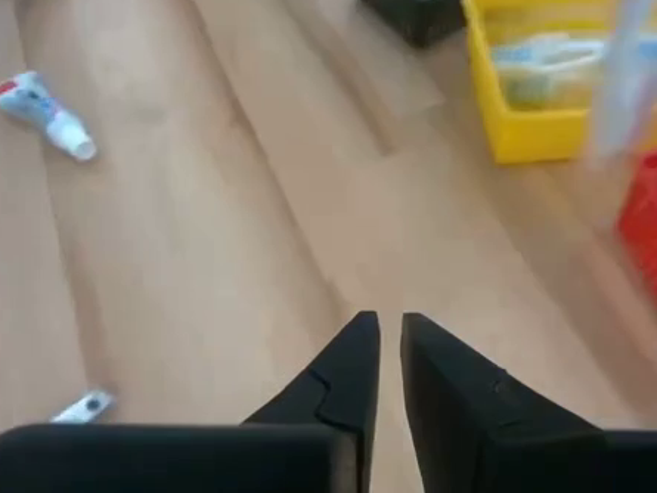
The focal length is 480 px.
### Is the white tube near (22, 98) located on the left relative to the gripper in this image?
Yes

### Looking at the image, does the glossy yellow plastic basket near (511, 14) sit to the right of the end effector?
Yes

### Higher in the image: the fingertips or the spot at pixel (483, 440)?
The fingertips

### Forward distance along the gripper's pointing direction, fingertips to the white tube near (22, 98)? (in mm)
About 243 mm

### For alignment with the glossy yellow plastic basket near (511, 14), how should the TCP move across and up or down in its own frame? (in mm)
Right: 97 mm / up: 91 mm

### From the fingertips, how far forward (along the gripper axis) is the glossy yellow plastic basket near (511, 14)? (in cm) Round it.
About 26 cm

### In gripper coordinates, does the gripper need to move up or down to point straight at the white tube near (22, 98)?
Up

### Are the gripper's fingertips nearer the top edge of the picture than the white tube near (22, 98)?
No

